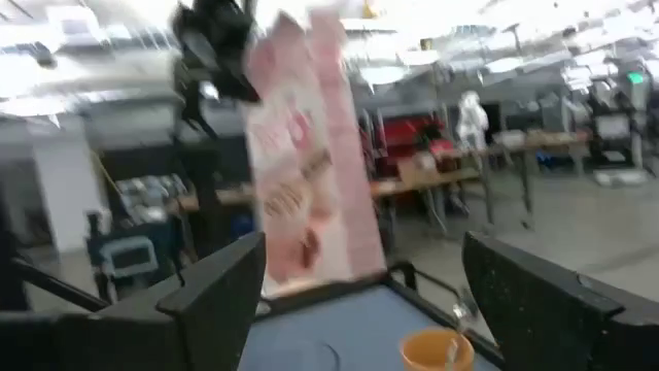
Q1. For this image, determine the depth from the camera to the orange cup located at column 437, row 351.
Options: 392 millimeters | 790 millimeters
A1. 392 millimeters

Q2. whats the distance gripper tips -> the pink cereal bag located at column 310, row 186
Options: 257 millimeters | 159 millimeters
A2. 257 millimeters

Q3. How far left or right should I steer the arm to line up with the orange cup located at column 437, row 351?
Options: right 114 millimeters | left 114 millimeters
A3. right 114 millimeters

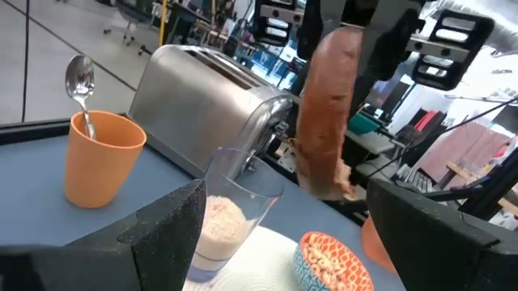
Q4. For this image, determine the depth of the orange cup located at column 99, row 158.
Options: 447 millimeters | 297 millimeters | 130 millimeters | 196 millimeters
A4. 297 millimeters

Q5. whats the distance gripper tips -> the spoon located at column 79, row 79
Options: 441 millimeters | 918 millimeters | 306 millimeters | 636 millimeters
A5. 306 millimeters

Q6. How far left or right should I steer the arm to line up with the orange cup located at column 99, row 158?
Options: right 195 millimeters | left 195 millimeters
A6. left 195 millimeters

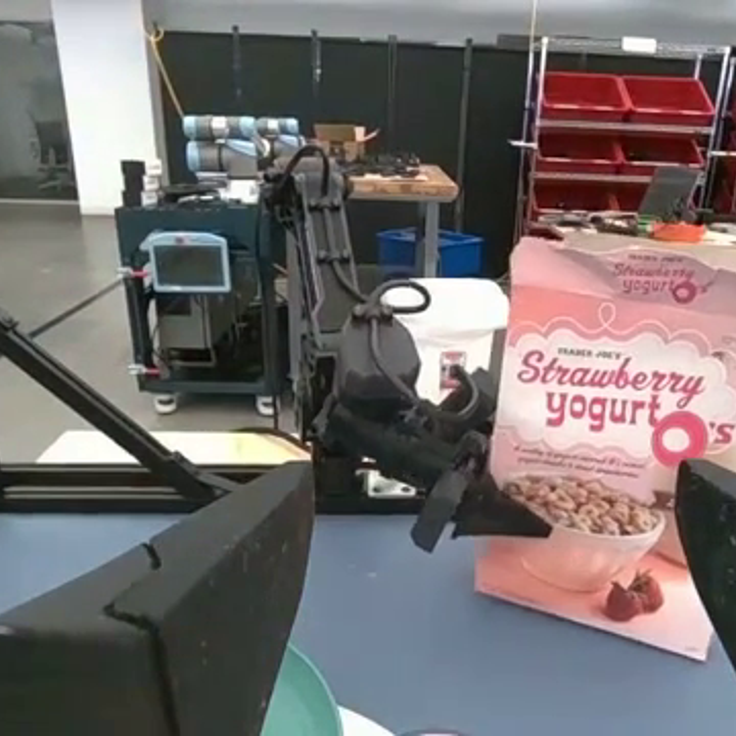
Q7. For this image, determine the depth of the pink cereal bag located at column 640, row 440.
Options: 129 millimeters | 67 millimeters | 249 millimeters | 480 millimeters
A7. 480 millimeters

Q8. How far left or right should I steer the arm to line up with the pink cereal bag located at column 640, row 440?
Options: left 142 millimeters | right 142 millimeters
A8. right 142 millimeters

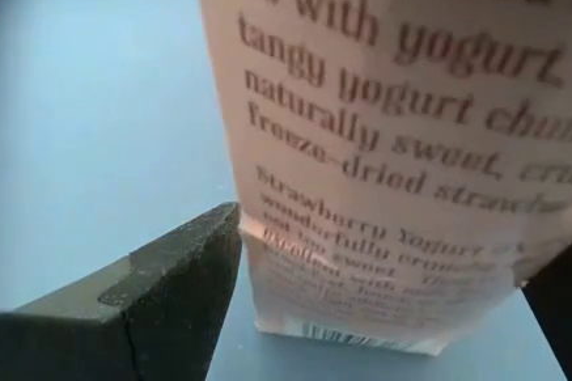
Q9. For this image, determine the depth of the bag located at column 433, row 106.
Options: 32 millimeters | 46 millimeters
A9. 46 millimeters

